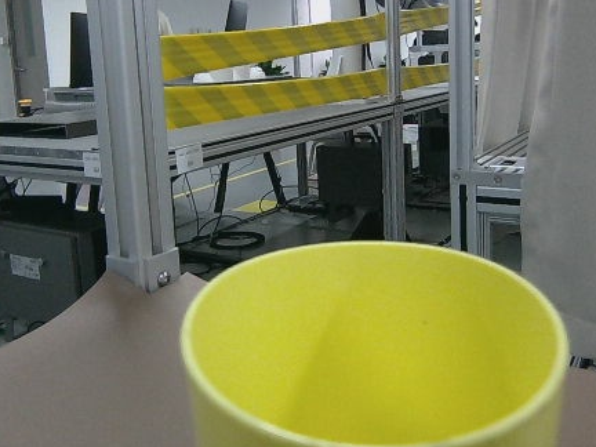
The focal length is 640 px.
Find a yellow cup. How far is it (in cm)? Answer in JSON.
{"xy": [341, 358], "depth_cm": 16.2}
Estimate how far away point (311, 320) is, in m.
0.160
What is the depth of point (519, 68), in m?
1.099
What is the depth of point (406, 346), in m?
0.158
